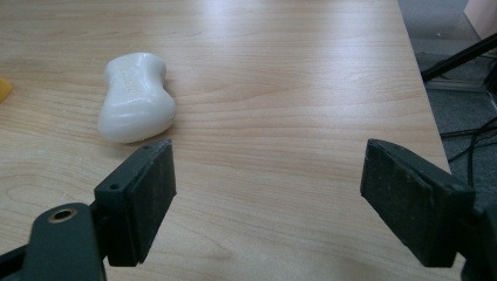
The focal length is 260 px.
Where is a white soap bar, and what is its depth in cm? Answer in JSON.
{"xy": [138, 108], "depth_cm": 16.1}
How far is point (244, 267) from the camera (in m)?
0.12
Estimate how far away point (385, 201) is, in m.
0.08
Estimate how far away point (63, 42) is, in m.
0.32
